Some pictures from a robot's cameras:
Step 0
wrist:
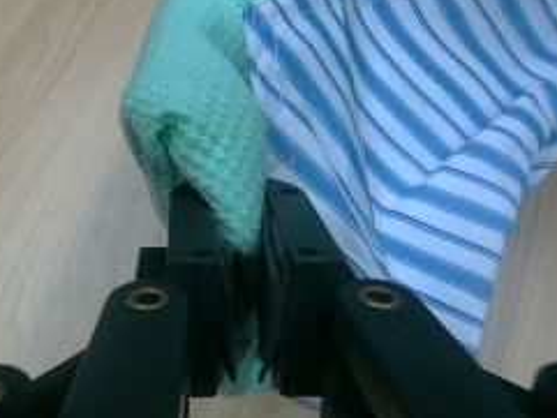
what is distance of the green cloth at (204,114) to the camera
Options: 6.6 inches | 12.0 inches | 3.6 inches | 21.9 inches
3.6 inches
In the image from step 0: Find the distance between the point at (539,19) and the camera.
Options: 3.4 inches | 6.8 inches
6.8 inches
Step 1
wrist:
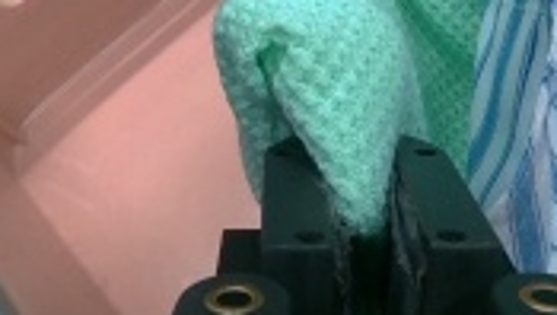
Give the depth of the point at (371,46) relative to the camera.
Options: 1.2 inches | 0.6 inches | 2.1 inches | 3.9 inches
3.9 inches
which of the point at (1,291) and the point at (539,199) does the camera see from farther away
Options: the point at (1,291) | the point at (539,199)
the point at (1,291)
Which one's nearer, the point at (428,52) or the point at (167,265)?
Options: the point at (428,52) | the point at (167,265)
the point at (428,52)
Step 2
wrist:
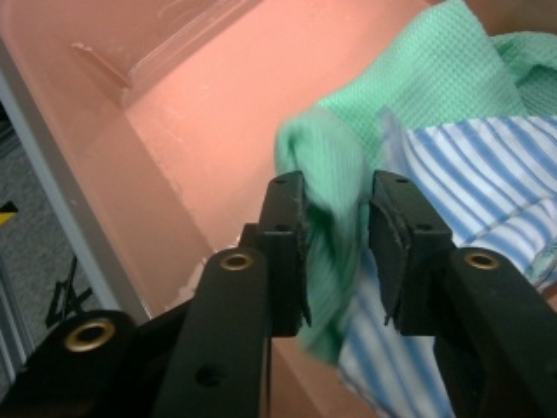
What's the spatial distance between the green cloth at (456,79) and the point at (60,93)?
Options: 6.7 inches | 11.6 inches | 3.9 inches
6.7 inches
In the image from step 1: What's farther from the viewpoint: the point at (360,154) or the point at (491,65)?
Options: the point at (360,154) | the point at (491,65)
the point at (491,65)
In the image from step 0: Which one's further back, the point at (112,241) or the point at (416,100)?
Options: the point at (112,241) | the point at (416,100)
the point at (112,241)
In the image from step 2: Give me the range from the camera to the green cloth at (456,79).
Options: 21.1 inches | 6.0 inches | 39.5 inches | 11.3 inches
6.0 inches
